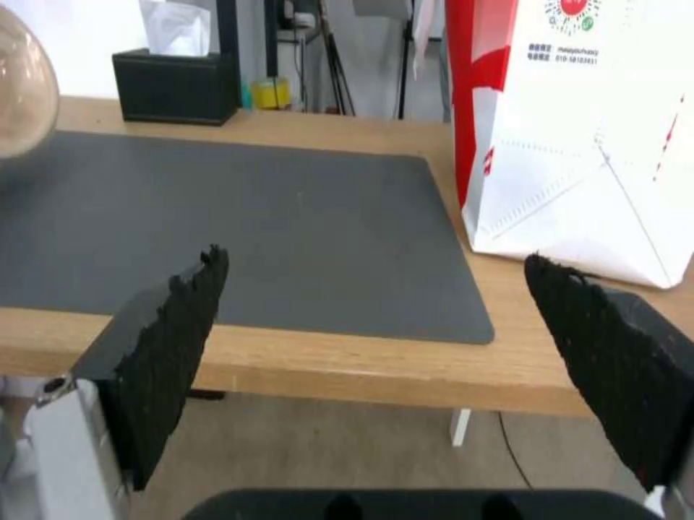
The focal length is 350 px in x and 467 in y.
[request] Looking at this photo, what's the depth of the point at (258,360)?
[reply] About 270 mm.
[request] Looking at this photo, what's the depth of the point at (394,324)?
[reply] About 300 mm.
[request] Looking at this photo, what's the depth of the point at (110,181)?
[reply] About 489 mm.
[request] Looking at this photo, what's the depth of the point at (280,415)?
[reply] About 1247 mm.
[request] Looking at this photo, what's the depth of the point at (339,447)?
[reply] About 1179 mm.
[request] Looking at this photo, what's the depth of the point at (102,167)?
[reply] About 524 mm.
